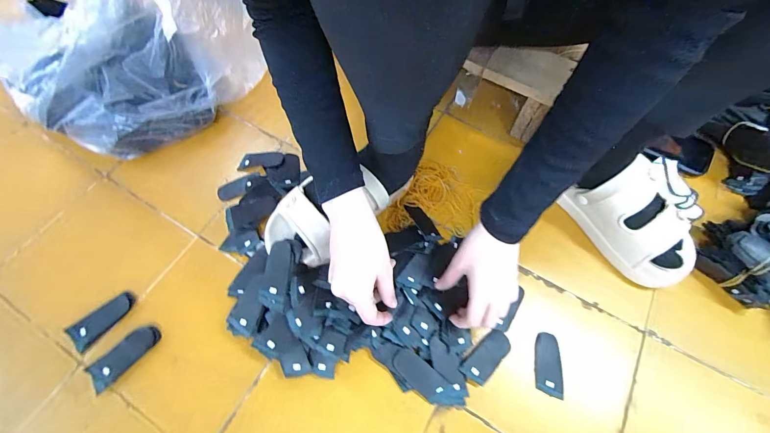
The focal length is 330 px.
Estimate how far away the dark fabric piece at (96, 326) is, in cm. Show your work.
Opposite edges: (72, 342), (136, 299)
Real size ≈ 10.3 cm
Size in the image = √((136 - 72)² + (342 - 299)²) = 77 px
Distance from the camera = focal length × real size / size in the image = 330 × 10.3 / 77 = 44.1 cm
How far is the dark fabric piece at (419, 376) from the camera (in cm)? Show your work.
Opposite edges: (394, 357), (443, 403)
Real size ≈ 8.3 cm
Size in the image = √((443 - 394)² + (403 - 357)²) = 67 px
Distance from the camera = focal length × real size / size in the image = 330 × 8.3 / 67 = 40.9 cm
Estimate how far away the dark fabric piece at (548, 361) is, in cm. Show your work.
Opposite edges: (545, 332), (550, 396)
Real size ≈ 8.2 cm
Size in the image = √((550 - 545)² + (396 - 332)²) = 64 px
Distance from the camera = focal length × real size / size in the image = 330 × 8.2 / 64 = 42.3 cm
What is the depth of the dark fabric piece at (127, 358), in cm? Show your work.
Opposite edges: (91, 381), (158, 328)
Real size ≈ 10.8 cm
Size in the image = √((158 - 91)² + (381 - 328)²) = 85 px
Distance from the camera = focal length × real size / size in the image = 330 × 10.8 / 85 = 41.9 cm
